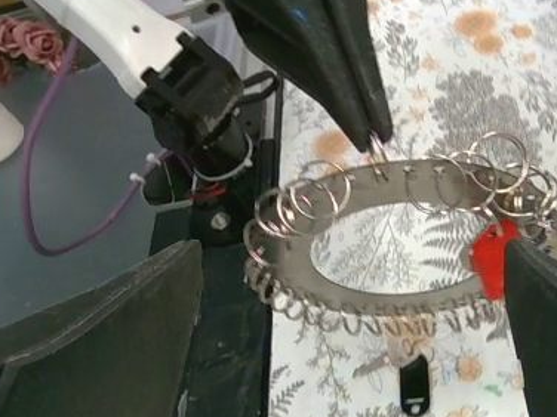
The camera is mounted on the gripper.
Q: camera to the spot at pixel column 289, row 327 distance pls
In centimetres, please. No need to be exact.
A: Estimated at 49 centimetres.
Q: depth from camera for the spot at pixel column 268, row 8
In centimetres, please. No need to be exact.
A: I'd say 21 centimetres.
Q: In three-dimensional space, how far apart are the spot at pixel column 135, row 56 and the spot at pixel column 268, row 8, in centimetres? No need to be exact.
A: The distance is about 31 centimetres.
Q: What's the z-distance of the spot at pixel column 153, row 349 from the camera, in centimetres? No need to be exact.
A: I'd estimate 12 centimetres.
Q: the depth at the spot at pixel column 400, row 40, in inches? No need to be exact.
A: That's 26 inches.
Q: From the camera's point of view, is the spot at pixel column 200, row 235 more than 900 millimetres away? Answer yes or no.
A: No
